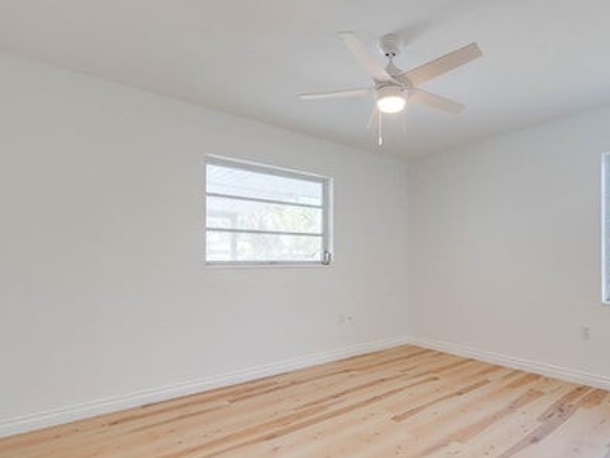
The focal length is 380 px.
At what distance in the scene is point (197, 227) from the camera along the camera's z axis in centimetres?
360

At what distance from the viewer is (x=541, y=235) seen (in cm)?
350

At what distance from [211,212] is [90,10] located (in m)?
1.73

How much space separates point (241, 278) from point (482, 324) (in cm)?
271

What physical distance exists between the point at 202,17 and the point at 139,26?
417 millimetres

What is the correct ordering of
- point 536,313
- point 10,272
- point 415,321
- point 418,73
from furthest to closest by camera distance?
point 415,321, point 536,313, point 10,272, point 418,73

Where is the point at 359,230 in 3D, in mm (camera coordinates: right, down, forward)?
(716, 31, 4648)

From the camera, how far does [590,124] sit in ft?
10.4

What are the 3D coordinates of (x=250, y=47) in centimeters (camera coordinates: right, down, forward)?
(-31, -115, 264)

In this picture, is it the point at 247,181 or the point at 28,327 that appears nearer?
the point at 28,327

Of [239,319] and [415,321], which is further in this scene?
[415,321]

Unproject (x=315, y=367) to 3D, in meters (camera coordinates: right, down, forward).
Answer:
(0.14, 1.50, 4.02)

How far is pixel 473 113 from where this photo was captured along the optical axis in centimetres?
341

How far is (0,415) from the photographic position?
2.79 meters

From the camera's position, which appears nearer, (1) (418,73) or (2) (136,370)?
(1) (418,73)

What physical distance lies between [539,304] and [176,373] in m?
3.48

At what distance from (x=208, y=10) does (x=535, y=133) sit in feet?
10.4

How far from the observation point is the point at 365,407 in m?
2.83

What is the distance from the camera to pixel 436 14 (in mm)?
2115

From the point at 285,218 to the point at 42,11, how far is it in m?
2.37

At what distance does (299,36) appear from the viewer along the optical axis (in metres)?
2.46

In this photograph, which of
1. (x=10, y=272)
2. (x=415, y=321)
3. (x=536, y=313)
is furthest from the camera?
(x=415, y=321)

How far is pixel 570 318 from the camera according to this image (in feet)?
10.5
